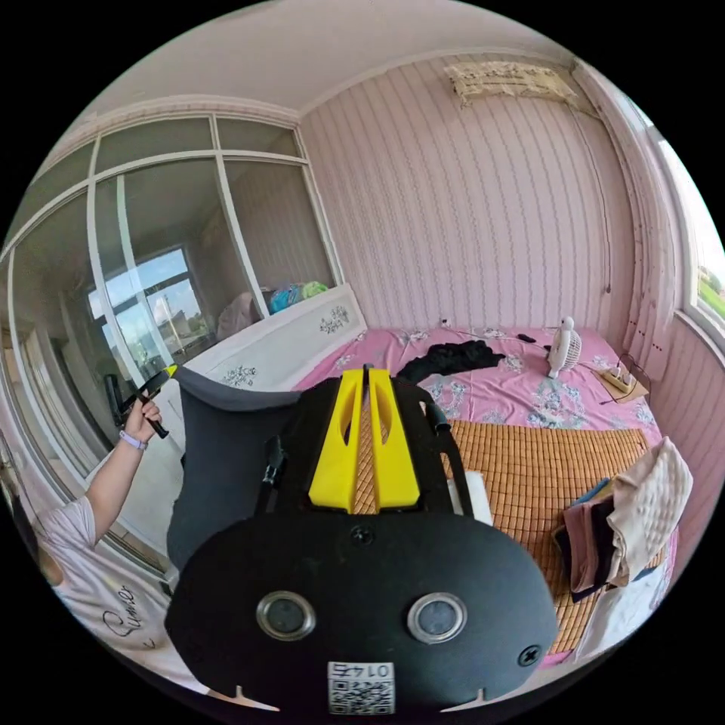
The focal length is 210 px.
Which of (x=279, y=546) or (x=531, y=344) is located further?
(x=531, y=344)

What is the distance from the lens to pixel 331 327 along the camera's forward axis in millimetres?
1894

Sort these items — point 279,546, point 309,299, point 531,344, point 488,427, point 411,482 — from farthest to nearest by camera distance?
1. point 309,299
2. point 531,344
3. point 488,427
4. point 411,482
5. point 279,546

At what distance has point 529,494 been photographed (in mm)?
537

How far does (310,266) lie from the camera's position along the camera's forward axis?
2.084 m

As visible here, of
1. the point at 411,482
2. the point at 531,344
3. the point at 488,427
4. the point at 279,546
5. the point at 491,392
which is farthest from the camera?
the point at 531,344

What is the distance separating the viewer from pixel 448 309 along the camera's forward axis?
180.9cm

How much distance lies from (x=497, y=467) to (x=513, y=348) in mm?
1006

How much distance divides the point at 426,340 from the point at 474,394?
77.9cm

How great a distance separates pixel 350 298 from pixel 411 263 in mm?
719

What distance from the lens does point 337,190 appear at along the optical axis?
5.250 feet

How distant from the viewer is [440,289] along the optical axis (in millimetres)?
1749

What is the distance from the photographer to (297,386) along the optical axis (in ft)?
5.013

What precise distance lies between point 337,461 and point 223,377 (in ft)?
4.516

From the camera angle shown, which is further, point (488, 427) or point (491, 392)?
point (491, 392)

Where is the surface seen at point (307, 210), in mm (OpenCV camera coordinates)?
(-554, -1587, 1725)

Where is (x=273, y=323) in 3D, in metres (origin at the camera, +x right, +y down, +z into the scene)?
(-0.657, -0.332, 1.439)

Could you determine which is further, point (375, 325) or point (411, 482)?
point (375, 325)

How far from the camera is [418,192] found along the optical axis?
4.443 ft

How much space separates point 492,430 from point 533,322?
1.291m

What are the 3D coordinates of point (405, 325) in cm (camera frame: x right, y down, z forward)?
(43.1, -44.4, 210.9)

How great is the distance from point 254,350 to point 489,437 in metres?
1.456

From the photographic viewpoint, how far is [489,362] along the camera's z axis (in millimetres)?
1240
